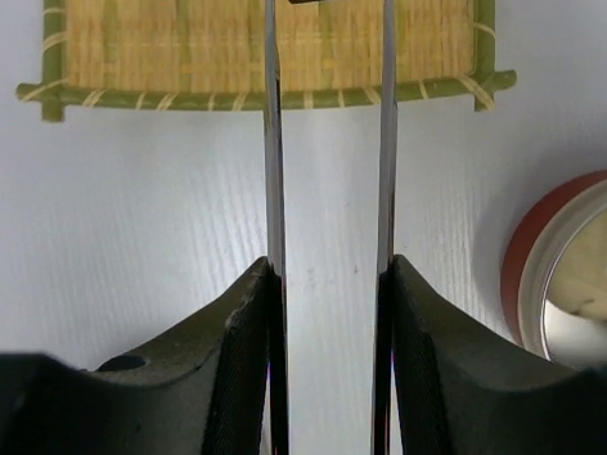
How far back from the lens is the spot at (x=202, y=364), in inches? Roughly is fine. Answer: 3 in
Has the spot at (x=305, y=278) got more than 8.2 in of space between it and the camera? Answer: yes
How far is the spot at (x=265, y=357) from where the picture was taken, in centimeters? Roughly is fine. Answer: 12 cm
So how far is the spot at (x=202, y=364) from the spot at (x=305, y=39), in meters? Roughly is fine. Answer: 0.20 m
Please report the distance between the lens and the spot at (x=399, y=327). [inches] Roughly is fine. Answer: 5 in
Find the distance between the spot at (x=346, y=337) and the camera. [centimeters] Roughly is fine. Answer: 27 cm
